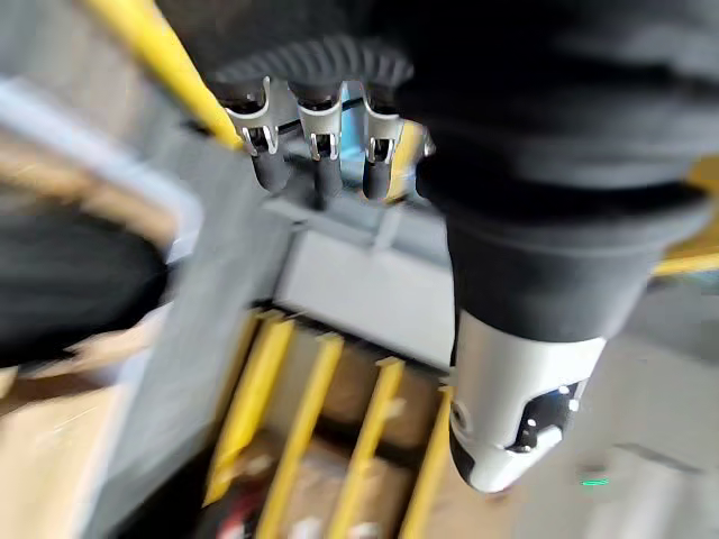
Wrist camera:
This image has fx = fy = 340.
Looking from the camera, how much further away is pixel (265, 149) than pixel (371, 70), in cm?
Depth difference is 8.0 cm.
Looking from the camera, how much further away is pixel (457, 319) than pixel (497, 155), in cm?
Depth difference is 3.5 cm.
Looking from the camera, how much further away is pixel (500, 377) than pixel (511, 167), in cm?
Depth difference is 3.0 cm.
Between pixel (265, 149) and pixel (500, 377), how far is it, in cm?
approx 13.0 cm
Looking at this photo, what's the depth of pixel (300, 24), in cm?
About 6.7 cm from the camera.
